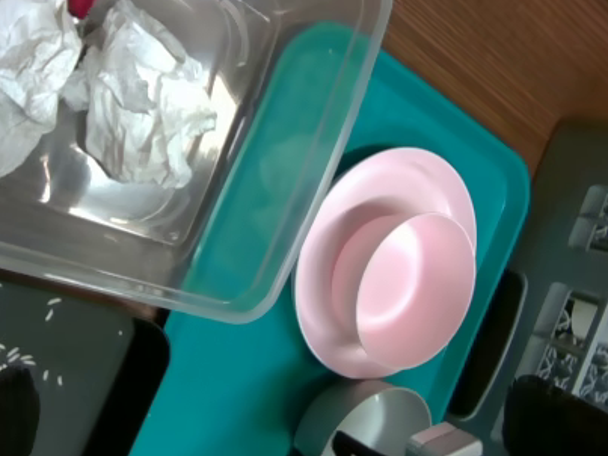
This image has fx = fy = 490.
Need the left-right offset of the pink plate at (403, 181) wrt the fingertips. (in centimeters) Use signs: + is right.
+10.4
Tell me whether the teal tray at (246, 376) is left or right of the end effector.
left
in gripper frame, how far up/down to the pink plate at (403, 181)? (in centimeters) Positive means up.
-7.3
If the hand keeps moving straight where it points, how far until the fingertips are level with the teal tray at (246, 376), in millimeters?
201
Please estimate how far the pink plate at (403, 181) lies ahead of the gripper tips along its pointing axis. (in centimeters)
29.4
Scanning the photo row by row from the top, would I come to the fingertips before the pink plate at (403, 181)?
no
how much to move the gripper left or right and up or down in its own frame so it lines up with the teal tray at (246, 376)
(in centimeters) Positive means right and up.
-1.9, -18.8
